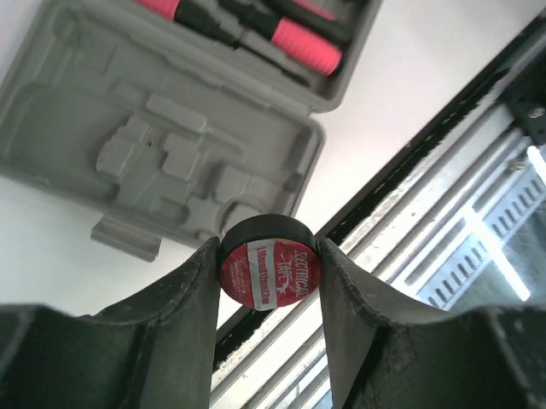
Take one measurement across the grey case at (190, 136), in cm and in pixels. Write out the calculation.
Physical span ≈ 14.7 cm
Endpoints: (190, 31), (190, 244)
Span in the image = 244 - 31 = 213 px
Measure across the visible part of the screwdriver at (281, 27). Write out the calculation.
Physical span ≈ 2.1 cm
Endpoints: (272, 44), (287, 18)
Span in the image = √((287 - 272)² + (44 - 18)²) = 30 px
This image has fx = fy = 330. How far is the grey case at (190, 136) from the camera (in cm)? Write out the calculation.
Depth = focal length · physical span / span in the image = 330 · 14.7 / 213 = 22.8 cm
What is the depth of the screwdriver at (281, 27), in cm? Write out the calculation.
Depth = focal length · physical span / span in the image = 330 · 2.1 / 30 = 23.1 cm
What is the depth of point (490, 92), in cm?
32.2
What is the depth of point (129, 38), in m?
0.224
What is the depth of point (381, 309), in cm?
7.2
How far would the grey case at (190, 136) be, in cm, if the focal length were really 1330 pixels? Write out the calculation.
Depth = focal length · physical span / span in the image = 1330 · 14.7 / 213 = 91.8 cm
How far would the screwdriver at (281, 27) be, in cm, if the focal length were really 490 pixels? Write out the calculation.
Depth = focal length · physical span / span in the image = 490 · 2.1 / 30 = 34.3 cm
